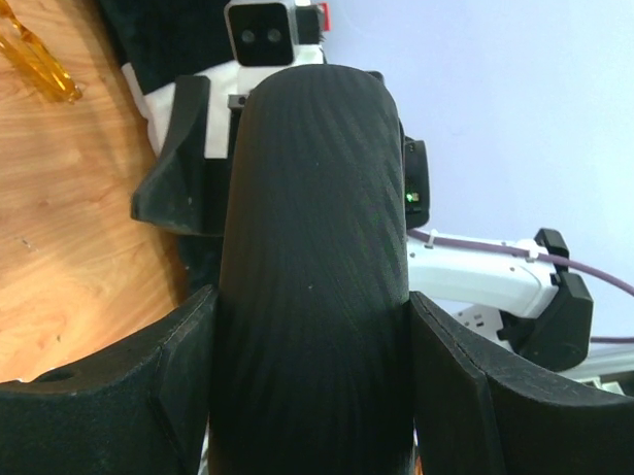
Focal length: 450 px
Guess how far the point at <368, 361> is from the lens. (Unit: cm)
12.2cm.

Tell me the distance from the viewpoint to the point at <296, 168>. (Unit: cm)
13.9cm.

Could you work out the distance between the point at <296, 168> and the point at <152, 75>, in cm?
41.9cm.

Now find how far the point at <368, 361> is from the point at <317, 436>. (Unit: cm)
2.4cm.

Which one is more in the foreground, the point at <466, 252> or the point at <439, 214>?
The point at <466, 252>.

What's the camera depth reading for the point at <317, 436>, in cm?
11.6cm.

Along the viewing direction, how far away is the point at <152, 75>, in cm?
48.7cm.

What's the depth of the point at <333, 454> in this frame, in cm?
11.5cm.

